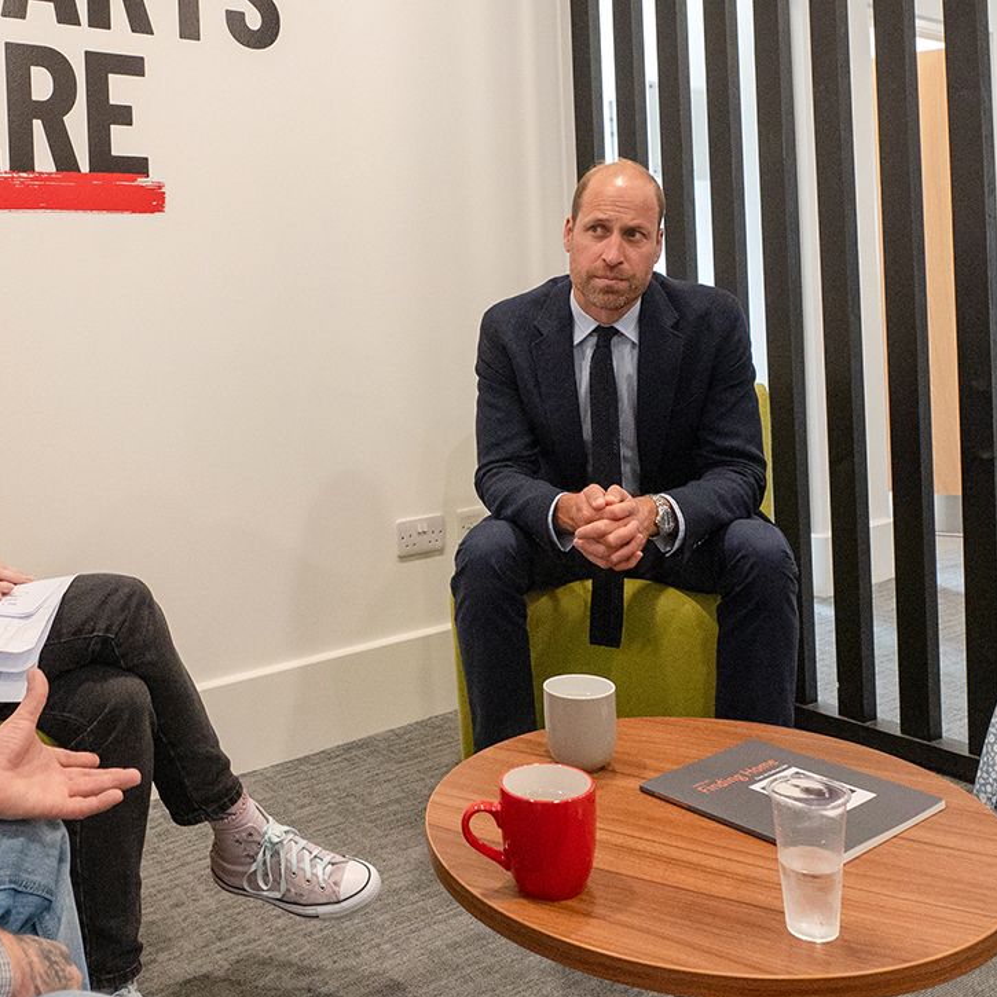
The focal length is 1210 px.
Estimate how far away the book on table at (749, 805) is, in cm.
147.6
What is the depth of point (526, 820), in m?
1.258
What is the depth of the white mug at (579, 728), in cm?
156.7
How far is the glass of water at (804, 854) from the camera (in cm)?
116.6
